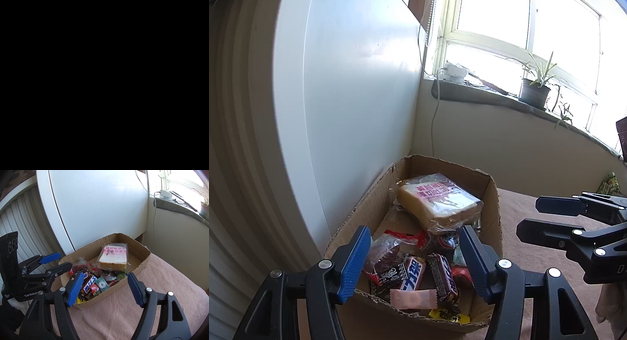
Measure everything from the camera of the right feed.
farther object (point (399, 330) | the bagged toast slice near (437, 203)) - The bagged toast slice near (437, 203)
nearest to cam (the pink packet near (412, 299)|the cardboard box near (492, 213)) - The pink packet
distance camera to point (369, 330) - 12.4 centimeters
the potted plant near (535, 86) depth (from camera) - 60.0 centimeters
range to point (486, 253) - 8.3 centimeters
